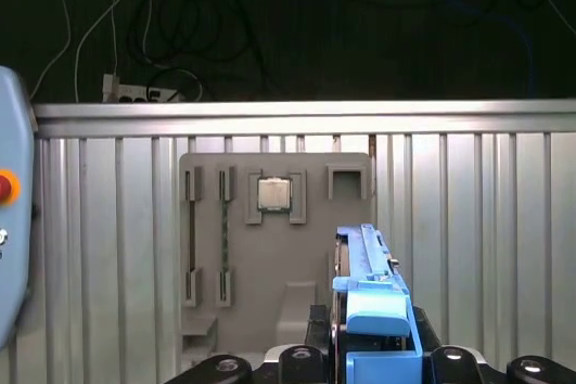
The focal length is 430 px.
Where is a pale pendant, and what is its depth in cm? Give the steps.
Position in the image: (4, 252)
Edges: (15, 73), (15, 321)
Size in pixels = 321 − 73 = 248 px
True size ≈ 25.6 cm
Depth = focal length × true size ÷ size in pixels = 430 × 25.6 ÷ 248 = 44.4 cm
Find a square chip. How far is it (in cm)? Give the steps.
Position in the image: (274, 192)
Edges: (274, 177), (274, 210)
Size in pixels = 210 − 177 = 33 px
True size ≈ 3.6 cm
Depth = focal length × true size ÷ size in pixels = 430 × 3.6 ÷ 33 = 46.9 cm
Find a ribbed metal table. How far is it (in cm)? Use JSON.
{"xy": [515, 220], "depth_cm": 48.6}
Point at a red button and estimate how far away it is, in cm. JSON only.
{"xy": [4, 186], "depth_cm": 42.0}
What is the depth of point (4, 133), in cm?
42.9
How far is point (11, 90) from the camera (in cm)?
43.0
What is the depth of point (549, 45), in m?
1.333
